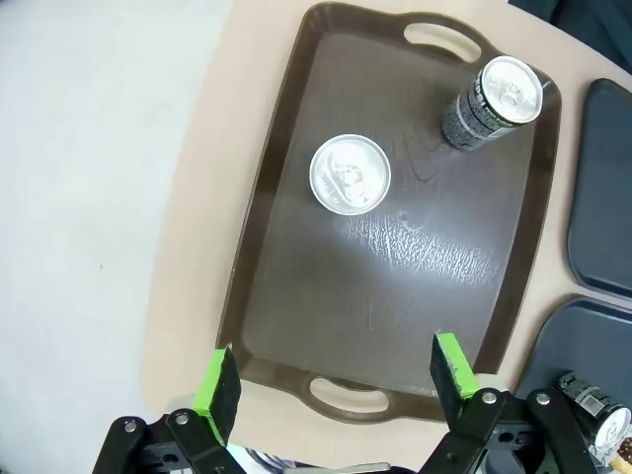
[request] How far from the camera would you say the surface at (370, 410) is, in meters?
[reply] ~0.345m
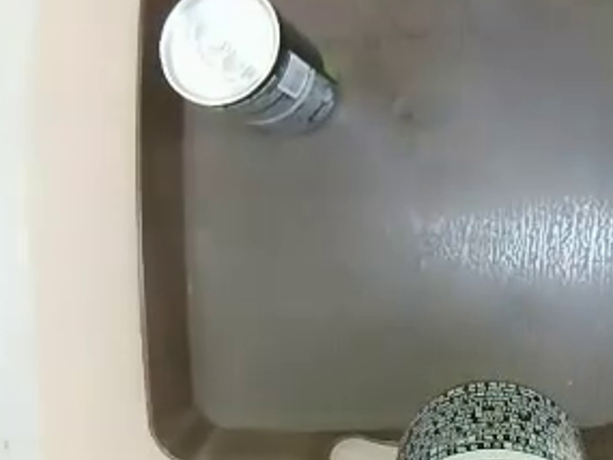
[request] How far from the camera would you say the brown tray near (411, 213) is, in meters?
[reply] ~0.414m
